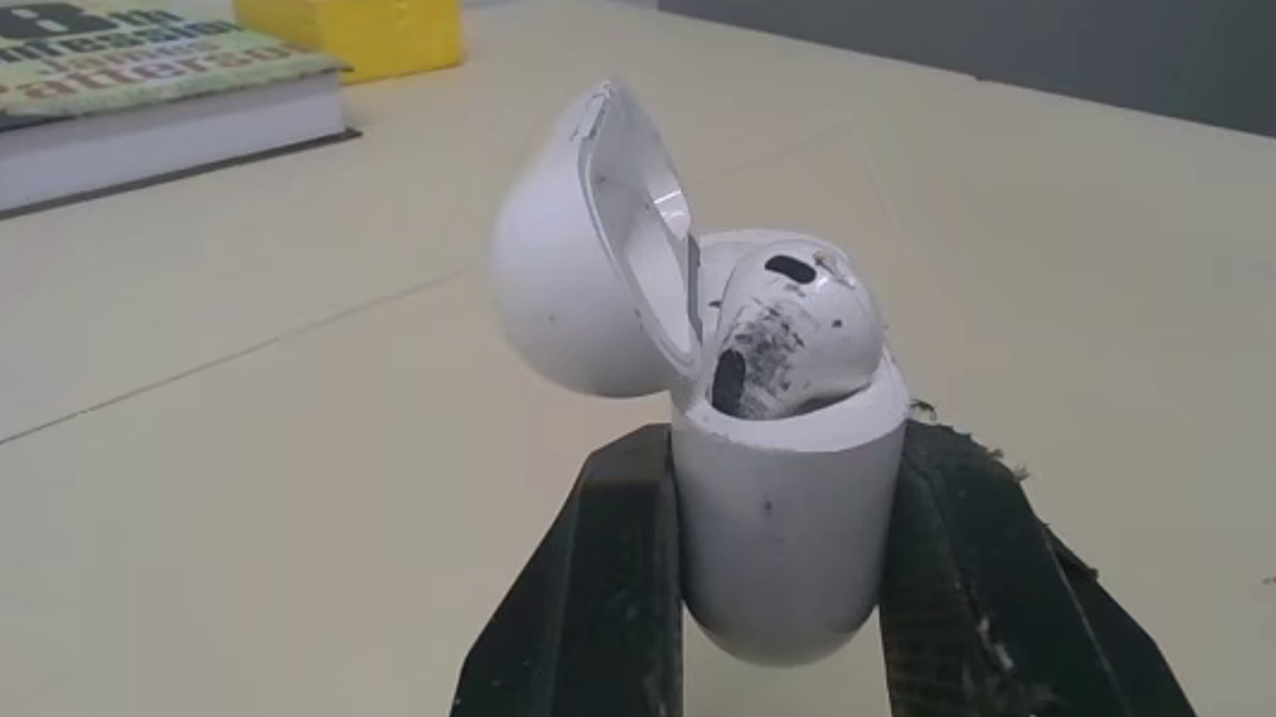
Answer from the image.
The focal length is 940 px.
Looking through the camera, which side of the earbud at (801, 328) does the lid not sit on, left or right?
Right.

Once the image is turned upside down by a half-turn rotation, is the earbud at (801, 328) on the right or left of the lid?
Left.

